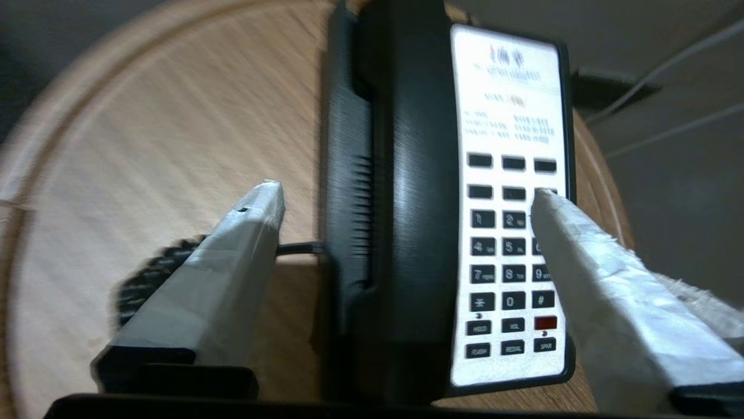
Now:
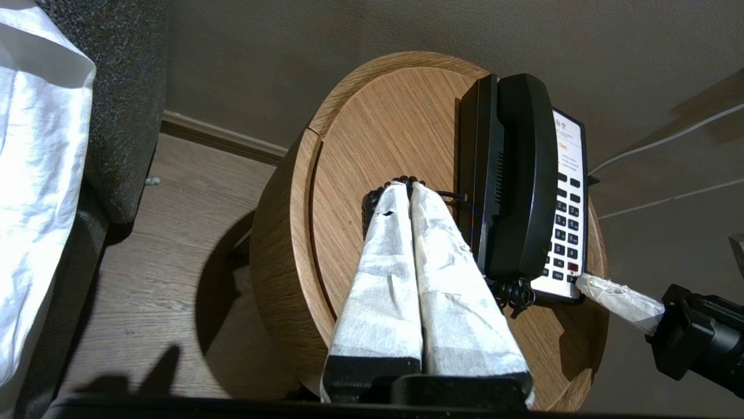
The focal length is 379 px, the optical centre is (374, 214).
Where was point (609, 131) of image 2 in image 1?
[657, 19]
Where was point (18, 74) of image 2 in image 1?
out of view
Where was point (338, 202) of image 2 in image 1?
[67, 314]
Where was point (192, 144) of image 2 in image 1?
hidden
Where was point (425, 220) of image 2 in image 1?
moved
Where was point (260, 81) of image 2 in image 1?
hidden
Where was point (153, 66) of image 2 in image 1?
out of view
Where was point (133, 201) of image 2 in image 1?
hidden
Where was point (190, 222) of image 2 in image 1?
hidden
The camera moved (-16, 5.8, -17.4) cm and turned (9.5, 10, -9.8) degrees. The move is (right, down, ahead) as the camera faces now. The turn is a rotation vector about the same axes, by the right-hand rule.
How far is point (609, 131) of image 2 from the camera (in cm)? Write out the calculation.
Same point in image 1: (657, 19)
Lens distortion: small
With the camera's turn undone = (657, 19) rotated by (-9.5, -10, 9.8) degrees = (572, 145)
Parallax in x = 572 - 609 = -37 px
Pixels from centre = 572 - 374 = 198 px
Depth = (focal length * move right - pixels from centre * move ahead) / parallax = (379 * (-16) - 198 * (-17.4)) / (-37) = (-6064 - (-3445.2)) / (-37) = -2618.8 / (-37) = 70.8 cm
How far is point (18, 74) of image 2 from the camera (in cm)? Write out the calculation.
Same point in image 1: out of view, so can't triangulate
Depth: about 18.1 cm
